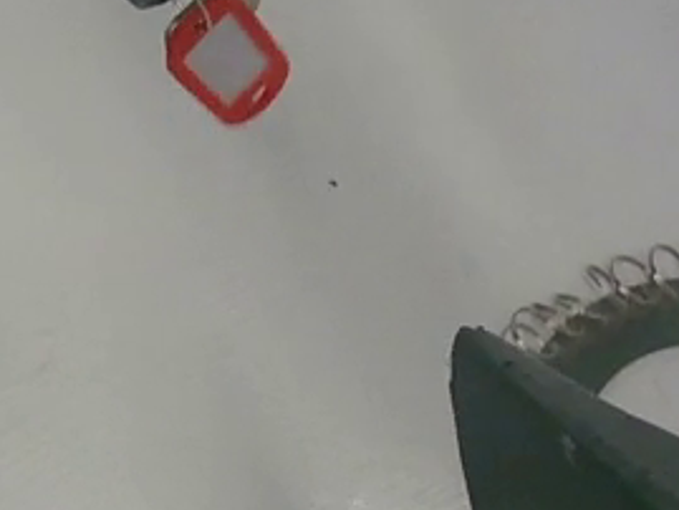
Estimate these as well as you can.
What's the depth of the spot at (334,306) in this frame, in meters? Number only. 0.416
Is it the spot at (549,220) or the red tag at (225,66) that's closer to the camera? red tag at (225,66)
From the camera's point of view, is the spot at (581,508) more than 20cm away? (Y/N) N.
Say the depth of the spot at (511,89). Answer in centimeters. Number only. 43.9
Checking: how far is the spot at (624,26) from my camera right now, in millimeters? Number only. 443
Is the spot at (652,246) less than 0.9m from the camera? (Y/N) Y.
